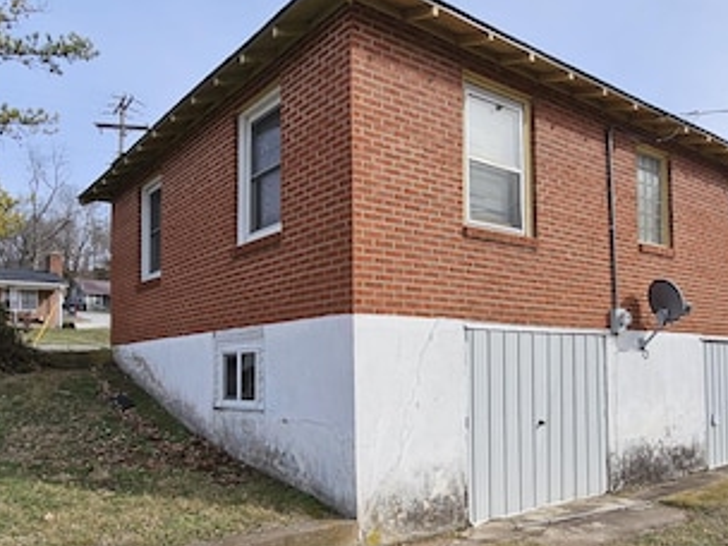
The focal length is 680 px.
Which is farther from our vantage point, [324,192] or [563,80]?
[563,80]

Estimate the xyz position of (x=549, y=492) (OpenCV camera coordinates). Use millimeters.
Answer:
(1894, 2237, 6689)

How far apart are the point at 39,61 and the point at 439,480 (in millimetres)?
15507

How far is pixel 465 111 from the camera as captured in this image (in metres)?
6.74

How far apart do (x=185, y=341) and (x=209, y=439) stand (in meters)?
1.42

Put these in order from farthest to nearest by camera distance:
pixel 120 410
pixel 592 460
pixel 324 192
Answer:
pixel 120 410 > pixel 592 460 > pixel 324 192

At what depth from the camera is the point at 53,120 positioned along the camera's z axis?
17366 mm

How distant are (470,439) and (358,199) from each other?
7.82 ft

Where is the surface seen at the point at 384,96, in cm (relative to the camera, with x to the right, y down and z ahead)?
(19, -148, 601)

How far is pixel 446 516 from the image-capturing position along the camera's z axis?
5.81 m

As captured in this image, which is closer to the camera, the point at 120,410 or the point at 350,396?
the point at 350,396

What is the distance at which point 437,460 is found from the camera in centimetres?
583

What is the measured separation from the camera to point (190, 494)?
232 inches

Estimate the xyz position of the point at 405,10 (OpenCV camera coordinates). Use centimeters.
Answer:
(37, -222, 609)

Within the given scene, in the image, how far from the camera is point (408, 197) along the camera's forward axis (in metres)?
6.03

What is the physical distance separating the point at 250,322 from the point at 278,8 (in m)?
2.96

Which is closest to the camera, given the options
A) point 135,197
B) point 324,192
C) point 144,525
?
point 144,525

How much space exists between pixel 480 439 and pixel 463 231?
1.94 m

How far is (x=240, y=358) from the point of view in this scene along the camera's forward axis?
24.1ft

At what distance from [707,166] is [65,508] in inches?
359

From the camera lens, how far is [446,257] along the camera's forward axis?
6.23 metres

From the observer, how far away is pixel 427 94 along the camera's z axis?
20.8 ft

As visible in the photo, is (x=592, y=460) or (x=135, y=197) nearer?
(x=592, y=460)
